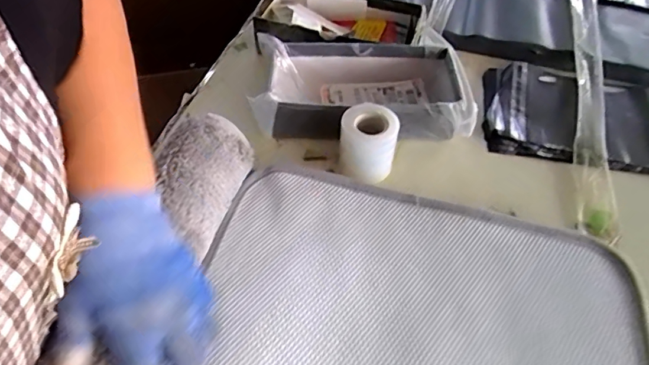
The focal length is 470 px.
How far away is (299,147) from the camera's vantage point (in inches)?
21.64

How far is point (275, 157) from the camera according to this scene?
0.550 m

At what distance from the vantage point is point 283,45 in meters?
0.552

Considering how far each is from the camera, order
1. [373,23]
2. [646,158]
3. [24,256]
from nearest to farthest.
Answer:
1. [24,256]
2. [646,158]
3. [373,23]

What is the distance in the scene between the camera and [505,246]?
452 millimetres

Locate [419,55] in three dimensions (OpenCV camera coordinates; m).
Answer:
(0.116, -0.155, 0.569)

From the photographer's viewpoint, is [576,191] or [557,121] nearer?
[576,191]

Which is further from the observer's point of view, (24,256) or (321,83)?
(321,83)

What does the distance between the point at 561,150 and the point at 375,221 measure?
23.0 cm

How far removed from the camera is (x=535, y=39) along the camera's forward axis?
60.9 centimetres

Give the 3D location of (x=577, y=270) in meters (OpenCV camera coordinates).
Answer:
(0.233, 0.081, 0.430)

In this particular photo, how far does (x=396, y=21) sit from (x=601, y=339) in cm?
45.0

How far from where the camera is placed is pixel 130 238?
318 mm

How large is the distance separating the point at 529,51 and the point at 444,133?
195 millimetres

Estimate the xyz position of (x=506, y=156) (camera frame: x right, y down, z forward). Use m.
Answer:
(0.207, -0.030, 0.531)

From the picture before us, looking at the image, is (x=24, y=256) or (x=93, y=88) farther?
(x=93, y=88)

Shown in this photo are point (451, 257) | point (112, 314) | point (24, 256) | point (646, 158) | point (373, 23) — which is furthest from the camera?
point (373, 23)

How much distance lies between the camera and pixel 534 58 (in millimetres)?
609

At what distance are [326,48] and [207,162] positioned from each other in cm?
22.5

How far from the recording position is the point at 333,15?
679mm

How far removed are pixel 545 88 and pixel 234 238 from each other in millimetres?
440

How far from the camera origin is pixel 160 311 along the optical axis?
0.318 metres

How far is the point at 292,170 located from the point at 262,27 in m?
0.222
